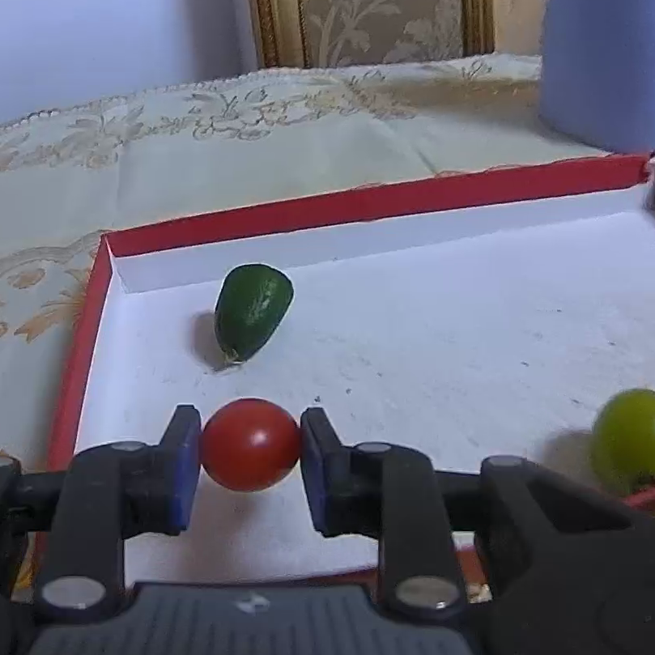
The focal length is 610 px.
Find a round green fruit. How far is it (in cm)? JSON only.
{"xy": [639, 431], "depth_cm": 15.4}
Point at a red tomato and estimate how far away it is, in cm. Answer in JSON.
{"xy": [248, 439], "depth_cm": 13.4}
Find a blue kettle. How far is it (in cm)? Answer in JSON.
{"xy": [634, 65], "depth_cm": 35.0}
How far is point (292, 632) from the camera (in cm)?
5.7
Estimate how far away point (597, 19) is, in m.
0.355
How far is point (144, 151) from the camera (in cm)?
47.1
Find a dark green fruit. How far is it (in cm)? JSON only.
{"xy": [257, 292], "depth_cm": 24.4}
